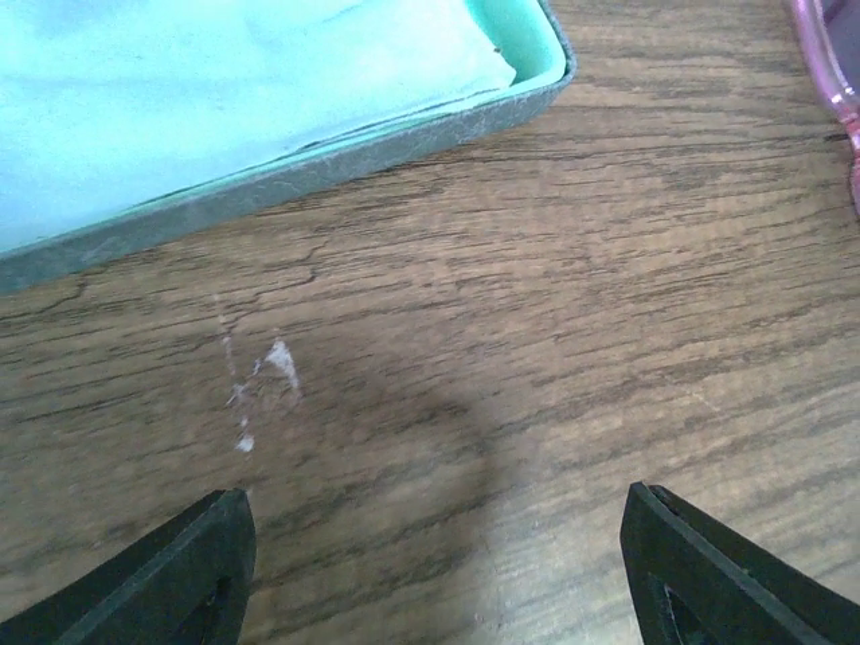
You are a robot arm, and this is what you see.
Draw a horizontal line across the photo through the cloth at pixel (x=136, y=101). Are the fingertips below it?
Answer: Yes.
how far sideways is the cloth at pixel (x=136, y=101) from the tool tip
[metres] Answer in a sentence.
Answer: I'd say 0.063 meters to the left.
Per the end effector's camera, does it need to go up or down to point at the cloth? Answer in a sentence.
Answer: Move up in the image.
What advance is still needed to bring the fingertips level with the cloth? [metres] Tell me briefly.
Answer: Looks like 0.046 meters.
